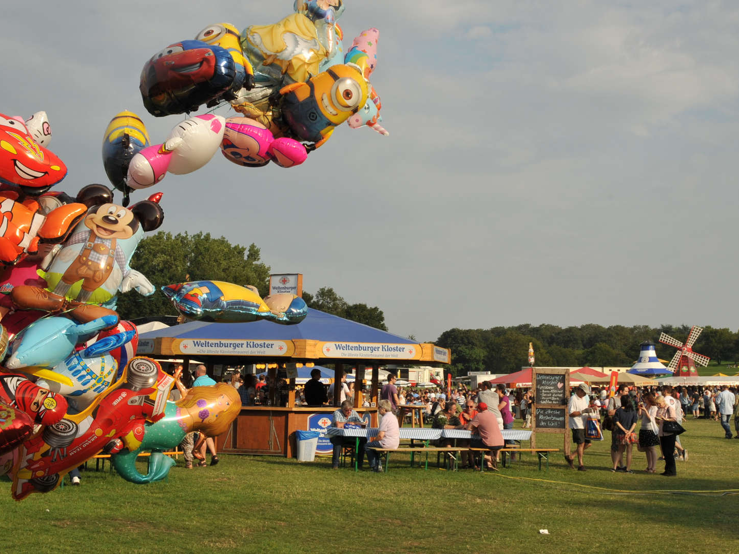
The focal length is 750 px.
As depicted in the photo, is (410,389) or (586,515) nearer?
(586,515)

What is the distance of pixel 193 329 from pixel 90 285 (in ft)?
36.6

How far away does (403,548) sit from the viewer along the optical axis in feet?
24.3

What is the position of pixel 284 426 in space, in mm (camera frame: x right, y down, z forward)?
(-1726, 3037, 15157)

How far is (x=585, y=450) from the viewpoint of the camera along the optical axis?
17.1 metres

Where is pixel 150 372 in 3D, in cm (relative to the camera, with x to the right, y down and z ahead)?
(-146, 64, 498)

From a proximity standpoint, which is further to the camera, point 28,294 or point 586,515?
point 586,515

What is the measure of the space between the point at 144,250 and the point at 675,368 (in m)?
52.9

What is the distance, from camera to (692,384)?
49029mm

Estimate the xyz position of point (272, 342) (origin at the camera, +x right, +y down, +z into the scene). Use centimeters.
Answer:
(-191, 130, 1467)

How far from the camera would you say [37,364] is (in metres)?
4.26

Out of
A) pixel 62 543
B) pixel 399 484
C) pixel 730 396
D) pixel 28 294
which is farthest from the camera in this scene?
pixel 730 396

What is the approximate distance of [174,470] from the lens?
1207 centimetres

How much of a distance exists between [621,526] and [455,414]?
7.27 meters

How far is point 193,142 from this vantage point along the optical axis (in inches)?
190

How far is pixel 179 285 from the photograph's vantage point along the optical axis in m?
5.17

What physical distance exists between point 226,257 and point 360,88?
163ft

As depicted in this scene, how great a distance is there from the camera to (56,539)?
23.8ft

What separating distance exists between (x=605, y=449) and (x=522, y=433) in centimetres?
530

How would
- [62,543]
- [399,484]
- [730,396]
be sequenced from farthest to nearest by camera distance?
[730,396] > [399,484] > [62,543]

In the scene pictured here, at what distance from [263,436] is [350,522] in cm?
689

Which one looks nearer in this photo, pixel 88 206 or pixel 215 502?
pixel 88 206

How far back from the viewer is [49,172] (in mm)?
4421
